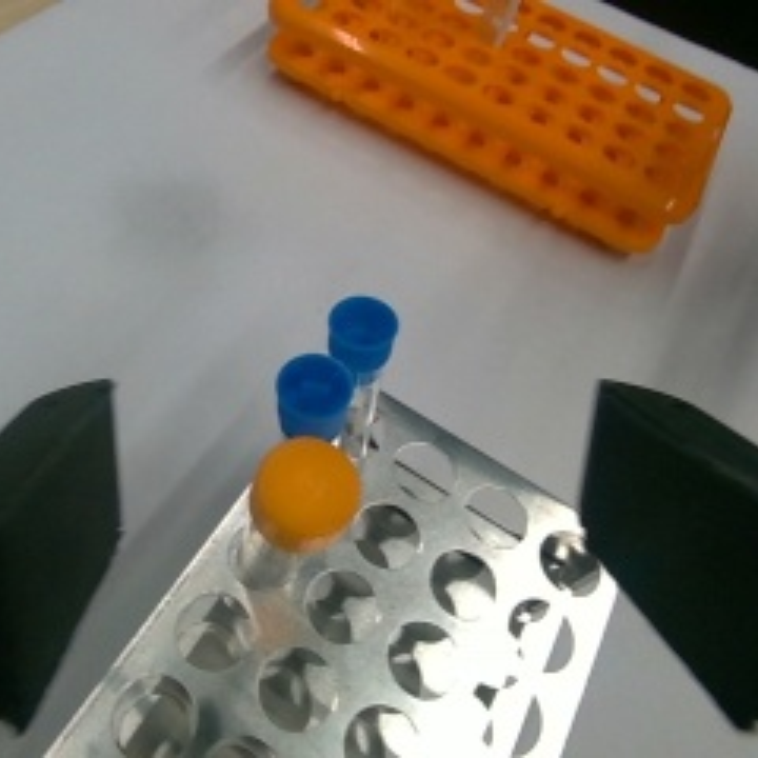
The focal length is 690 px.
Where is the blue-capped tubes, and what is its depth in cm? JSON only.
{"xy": [336, 371], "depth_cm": 14.7}
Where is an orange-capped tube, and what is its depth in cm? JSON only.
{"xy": [304, 491], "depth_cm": 13.0}
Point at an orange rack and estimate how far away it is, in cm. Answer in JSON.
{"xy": [503, 102], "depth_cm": 35.6}
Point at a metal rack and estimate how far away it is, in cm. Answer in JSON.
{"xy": [380, 664], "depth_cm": 16.7}
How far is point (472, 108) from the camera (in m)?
0.343
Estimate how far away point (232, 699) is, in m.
0.158
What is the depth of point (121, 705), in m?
0.154
